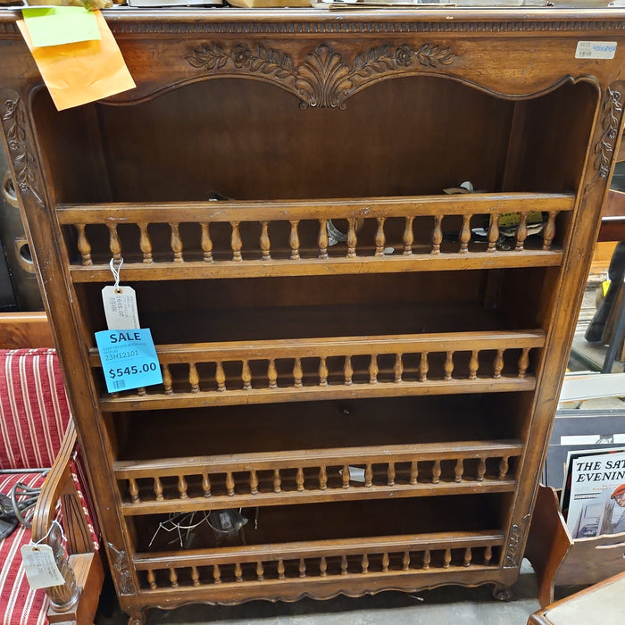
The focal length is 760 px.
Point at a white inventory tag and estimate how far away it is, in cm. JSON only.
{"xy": [40, 566], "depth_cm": 162.7}
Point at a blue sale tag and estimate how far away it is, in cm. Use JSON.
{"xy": [128, 359], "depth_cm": 164.3}
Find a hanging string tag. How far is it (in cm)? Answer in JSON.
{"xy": [120, 302], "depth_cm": 158.6}
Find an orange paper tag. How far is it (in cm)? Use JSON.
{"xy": [81, 68], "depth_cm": 137.9}
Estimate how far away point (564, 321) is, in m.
1.693
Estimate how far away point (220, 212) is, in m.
1.529
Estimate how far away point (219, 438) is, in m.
1.929
